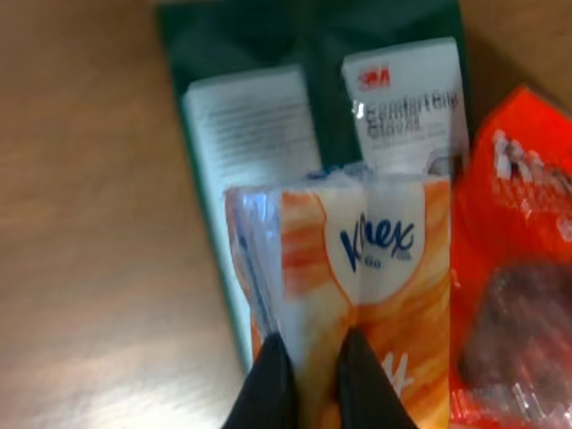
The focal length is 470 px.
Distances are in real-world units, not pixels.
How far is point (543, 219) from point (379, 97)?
0.090 metres

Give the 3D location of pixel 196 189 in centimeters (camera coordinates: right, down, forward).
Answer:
(-3.9, -1.1, 20.8)

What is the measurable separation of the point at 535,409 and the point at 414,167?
0.116 meters

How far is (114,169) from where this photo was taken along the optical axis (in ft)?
0.667

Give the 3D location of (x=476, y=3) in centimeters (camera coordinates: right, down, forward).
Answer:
(9.6, -10.7, 22.8)

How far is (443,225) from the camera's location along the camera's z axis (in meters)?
0.101

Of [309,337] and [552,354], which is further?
[552,354]

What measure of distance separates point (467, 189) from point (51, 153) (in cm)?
18.0

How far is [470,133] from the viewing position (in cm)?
22.2

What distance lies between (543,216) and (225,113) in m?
0.145

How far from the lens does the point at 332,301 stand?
0.267ft

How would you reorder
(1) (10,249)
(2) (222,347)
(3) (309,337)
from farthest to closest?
(2) (222,347), (1) (10,249), (3) (309,337)

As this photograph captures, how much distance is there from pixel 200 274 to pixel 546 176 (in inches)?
6.35

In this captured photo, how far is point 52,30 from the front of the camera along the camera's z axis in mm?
193

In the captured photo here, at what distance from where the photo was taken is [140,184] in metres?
0.206

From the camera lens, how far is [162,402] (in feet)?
0.710

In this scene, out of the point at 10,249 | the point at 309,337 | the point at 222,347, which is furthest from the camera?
the point at 222,347

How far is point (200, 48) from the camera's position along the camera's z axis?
19.9cm

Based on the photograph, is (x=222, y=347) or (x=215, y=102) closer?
(x=215, y=102)

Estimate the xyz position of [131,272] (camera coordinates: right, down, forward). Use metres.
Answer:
(-0.067, 0.026, 0.209)

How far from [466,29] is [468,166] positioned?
75 mm

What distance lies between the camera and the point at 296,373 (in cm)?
8.0

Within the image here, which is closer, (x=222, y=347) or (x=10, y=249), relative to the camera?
(x=10, y=249)
